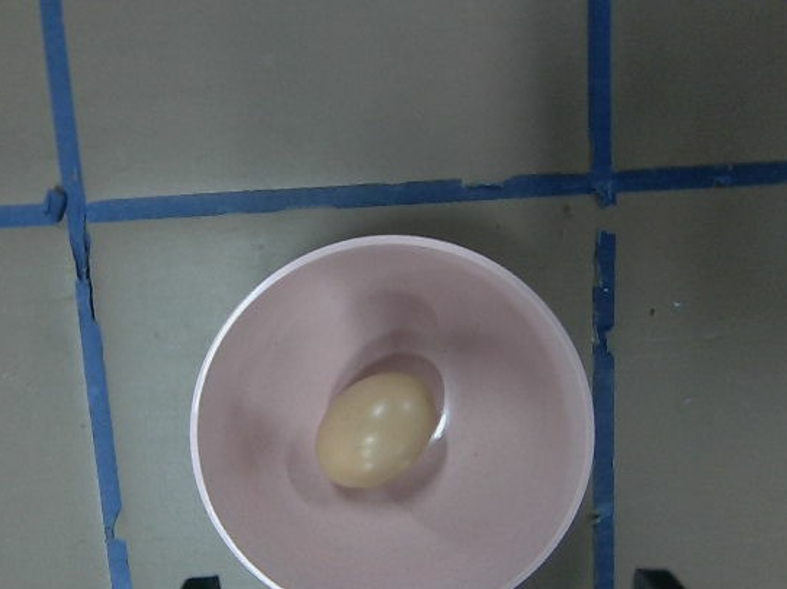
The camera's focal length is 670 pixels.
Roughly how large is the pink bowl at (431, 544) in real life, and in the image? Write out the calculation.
Physical size ≈ 15.2 cm
Edges: (253, 571), (532, 292)
Apparent size = √((532 − 253)² + (571 − 292)²) = 395 px
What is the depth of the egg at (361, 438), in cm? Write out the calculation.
Physical size ≈ 5.6 cm
Edges: (321, 465), (430, 393)
Apparent size = √((430 − 321)² + (465 − 393)²) = 131 px
Depth = focal length × physical size ÷ apparent size = 670 × 5.6 ÷ 131 = 28.6 cm
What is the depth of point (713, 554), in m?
0.32
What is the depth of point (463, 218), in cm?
29.6
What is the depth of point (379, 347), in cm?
30.3
